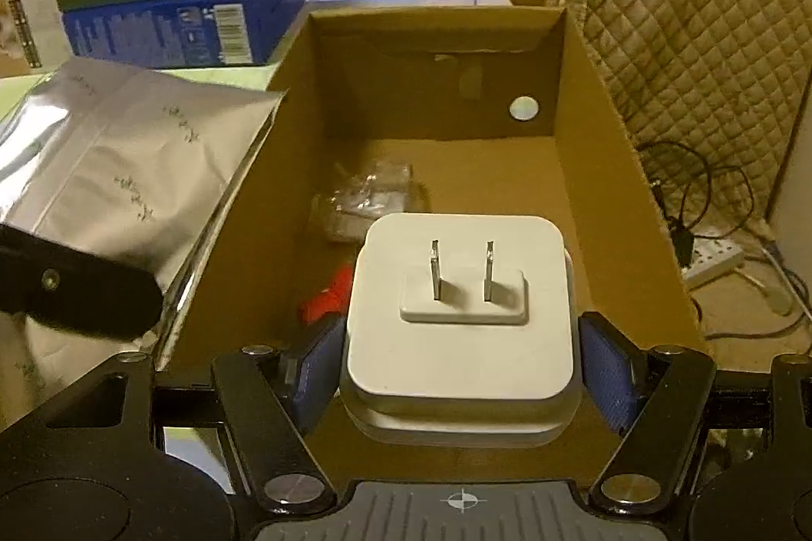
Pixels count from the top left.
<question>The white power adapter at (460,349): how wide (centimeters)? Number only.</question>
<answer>5.2</answer>
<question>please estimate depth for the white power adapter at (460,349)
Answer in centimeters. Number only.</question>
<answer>12.2</answer>
